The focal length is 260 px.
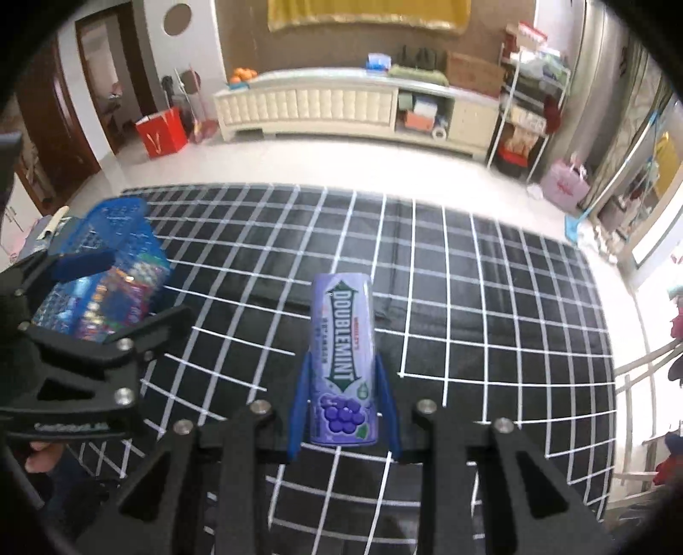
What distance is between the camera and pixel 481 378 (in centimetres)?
26.1

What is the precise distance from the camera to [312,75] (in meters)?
1.09

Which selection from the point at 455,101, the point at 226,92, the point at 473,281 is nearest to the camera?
the point at 473,281

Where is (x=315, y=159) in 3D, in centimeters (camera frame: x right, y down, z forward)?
(-15.0, -70.8, 128.8)

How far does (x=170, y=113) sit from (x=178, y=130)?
18.0 cm

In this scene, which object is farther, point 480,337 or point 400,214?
point 400,214

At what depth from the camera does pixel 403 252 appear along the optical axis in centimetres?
36.0

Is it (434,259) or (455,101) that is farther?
(455,101)

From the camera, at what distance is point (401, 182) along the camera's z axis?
3.814 feet

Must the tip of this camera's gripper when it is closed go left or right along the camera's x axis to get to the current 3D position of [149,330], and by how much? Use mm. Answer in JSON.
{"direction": "left", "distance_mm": 90}

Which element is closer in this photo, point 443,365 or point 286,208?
point 443,365

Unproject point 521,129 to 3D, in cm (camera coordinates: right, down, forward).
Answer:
(100.2, -89.9, 99.8)

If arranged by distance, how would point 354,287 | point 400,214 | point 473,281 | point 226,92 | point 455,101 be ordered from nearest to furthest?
point 354,287, point 473,281, point 400,214, point 455,101, point 226,92

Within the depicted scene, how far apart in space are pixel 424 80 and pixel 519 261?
4.153ft

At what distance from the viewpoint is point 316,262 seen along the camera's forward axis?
0.35 m

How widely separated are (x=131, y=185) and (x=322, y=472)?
7.043ft

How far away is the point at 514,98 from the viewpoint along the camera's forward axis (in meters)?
0.88

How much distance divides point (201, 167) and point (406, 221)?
4.941 ft

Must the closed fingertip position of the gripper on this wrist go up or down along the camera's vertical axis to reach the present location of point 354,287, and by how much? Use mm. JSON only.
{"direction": "up", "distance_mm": 38}

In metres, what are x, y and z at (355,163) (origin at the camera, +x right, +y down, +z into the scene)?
(0.065, -0.660, 1.254)

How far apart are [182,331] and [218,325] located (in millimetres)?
204

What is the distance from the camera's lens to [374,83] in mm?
1067

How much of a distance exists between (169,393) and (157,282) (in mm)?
159

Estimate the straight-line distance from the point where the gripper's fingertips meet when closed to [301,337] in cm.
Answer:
17.3

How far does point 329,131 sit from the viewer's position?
4.514 ft

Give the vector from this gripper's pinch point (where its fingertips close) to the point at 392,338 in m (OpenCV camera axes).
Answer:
(0.055, 0.019, 0.164)

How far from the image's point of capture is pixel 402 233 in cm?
38.1
